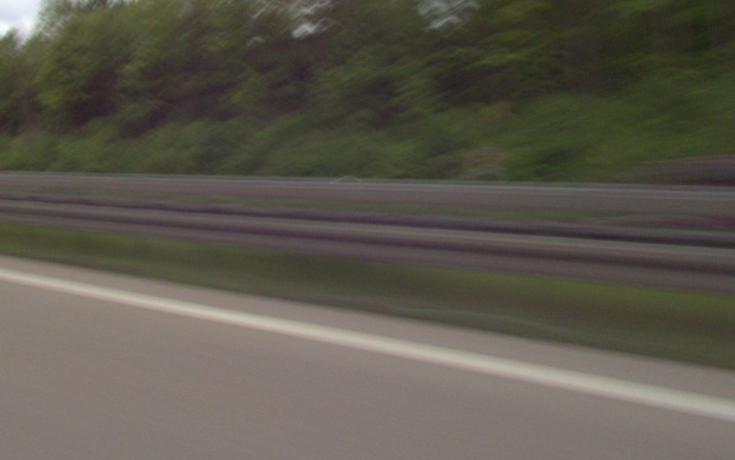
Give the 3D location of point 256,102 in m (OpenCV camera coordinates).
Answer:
(-7.09, -7.94, 46.07)

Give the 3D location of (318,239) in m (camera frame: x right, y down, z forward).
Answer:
(-0.52, 0.09, 7.76)

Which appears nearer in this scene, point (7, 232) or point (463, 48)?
point (7, 232)

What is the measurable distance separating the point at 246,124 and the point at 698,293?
39.9 meters

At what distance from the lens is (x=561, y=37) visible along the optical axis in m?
39.8

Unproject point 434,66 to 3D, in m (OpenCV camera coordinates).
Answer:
(3.70, -8.88, 41.30)

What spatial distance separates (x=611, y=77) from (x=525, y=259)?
127 ft

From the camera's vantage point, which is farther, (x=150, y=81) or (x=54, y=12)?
(x=54, y=12)

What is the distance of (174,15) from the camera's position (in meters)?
49.5

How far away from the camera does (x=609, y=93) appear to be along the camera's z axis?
41342mm

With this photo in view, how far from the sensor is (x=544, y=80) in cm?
4283

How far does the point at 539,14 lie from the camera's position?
4028 centimetres

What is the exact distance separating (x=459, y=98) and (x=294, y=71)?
1129cm

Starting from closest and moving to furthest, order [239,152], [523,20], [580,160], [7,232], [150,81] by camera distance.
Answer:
[7,232], [580,160], [523,20], [239,152], [150,81]

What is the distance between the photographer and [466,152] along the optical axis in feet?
122

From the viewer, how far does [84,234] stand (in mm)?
10857

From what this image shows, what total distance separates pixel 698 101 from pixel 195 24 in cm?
3104

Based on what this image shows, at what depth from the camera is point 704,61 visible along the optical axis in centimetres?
3847

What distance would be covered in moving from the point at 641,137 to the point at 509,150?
17.7 feet

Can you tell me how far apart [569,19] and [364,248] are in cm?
3774

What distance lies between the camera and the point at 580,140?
33.9m

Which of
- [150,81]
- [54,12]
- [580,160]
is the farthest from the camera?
[54,12]

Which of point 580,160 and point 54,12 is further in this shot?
point 54,12
